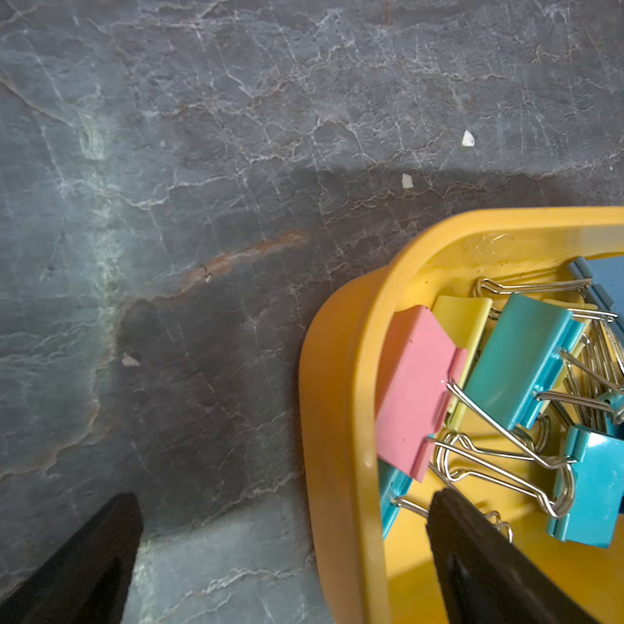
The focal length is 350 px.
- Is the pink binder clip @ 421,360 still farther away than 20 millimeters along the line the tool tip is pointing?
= yes
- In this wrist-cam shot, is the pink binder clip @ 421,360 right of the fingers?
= yes
